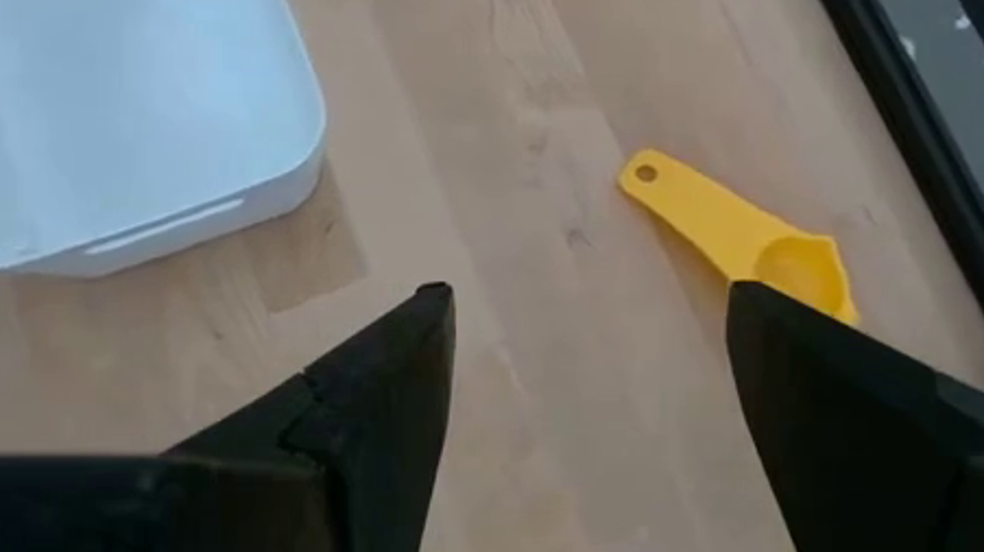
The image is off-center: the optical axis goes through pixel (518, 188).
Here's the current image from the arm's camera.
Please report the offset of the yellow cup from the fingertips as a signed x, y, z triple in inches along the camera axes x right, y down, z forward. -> [3.7, 0.2, 9.2]
